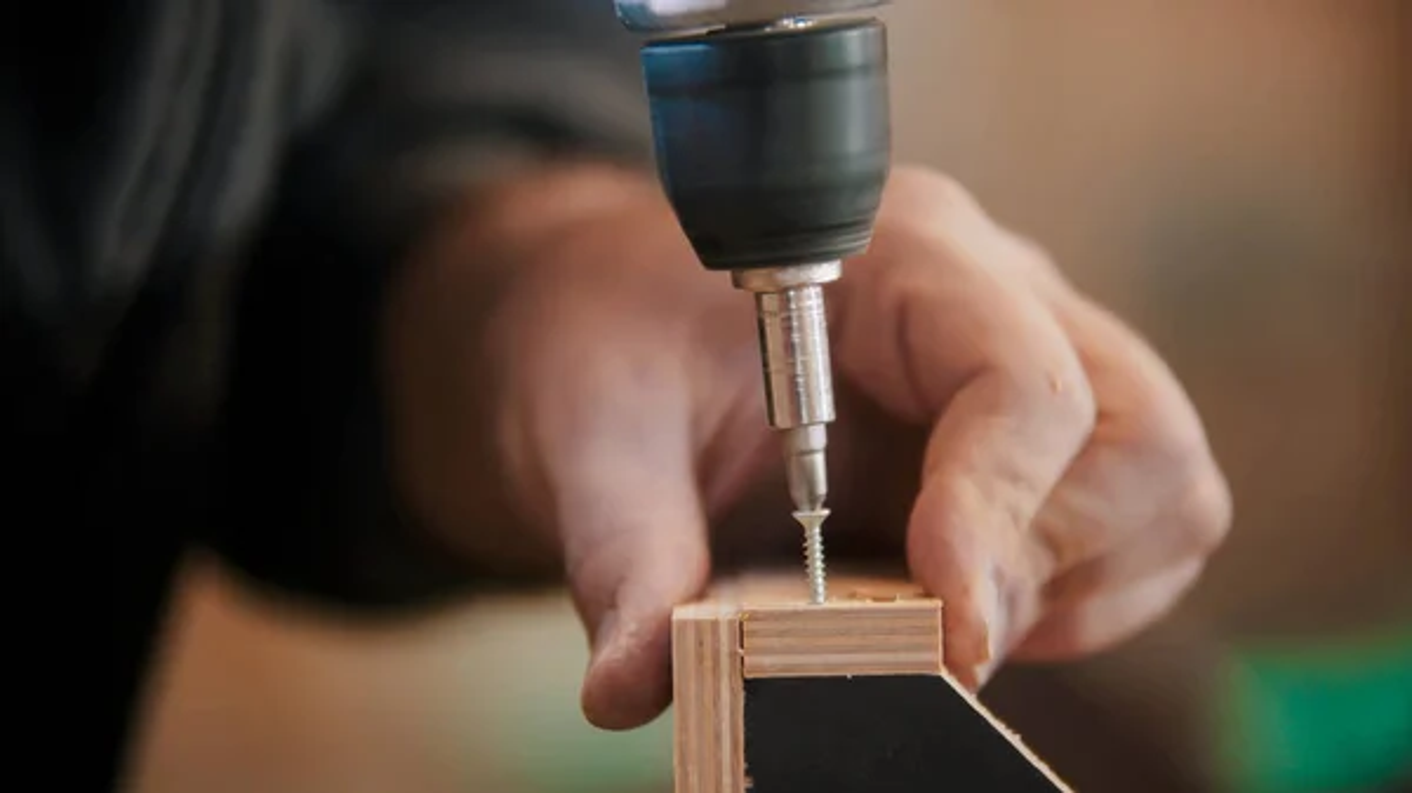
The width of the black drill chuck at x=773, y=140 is 4 cm.
